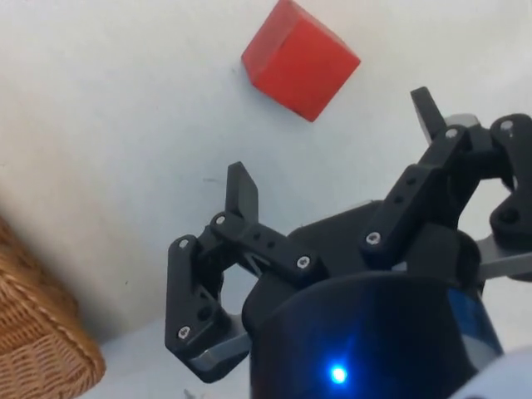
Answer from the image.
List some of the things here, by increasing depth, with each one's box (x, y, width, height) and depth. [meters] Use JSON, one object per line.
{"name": "red cube", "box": [242, 0, 119, 121], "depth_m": 0.299}
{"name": "brown wicker basket", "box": [0, 219, 105, 180], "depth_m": 0.437}

